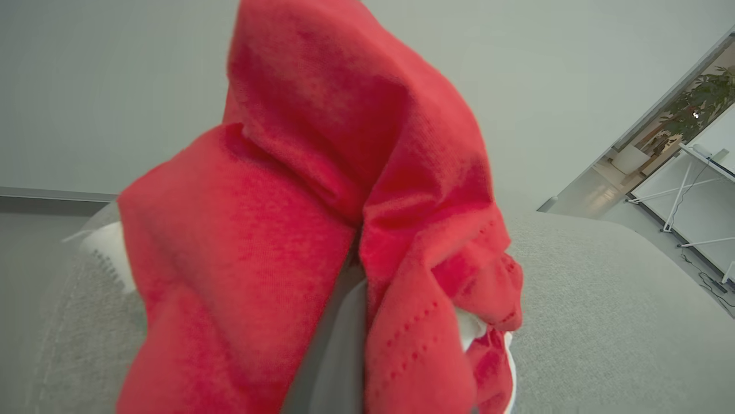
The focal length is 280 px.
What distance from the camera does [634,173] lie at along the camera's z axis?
11.836 ft

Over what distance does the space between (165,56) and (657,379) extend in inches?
25.92

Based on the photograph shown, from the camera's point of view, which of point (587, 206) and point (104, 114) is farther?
point (587, 206)

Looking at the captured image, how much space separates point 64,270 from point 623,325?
0.49 metres

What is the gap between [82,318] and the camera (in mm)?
136

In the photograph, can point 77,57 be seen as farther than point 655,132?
No

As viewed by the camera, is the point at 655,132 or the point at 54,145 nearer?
the point at 54,145

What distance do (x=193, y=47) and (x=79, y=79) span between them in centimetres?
14.9

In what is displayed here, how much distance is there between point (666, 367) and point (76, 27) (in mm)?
752

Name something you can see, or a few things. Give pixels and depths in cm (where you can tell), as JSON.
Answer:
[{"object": "seat", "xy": [585, 299], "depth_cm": 30.3}, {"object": "red garment", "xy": [286, 230]}]

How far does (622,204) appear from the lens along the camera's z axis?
279.0 cm

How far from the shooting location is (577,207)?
2.15 metres

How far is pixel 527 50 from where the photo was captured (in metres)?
0.53

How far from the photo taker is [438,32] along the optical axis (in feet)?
1.50

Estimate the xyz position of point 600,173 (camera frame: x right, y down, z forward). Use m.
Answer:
(2.904, -0.398, 3.418)

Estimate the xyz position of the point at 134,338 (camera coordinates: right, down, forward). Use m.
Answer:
(-0.113, 0.064, 0.132)

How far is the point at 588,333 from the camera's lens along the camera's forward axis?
25.9 centimetres

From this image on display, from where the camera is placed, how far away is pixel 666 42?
633mm
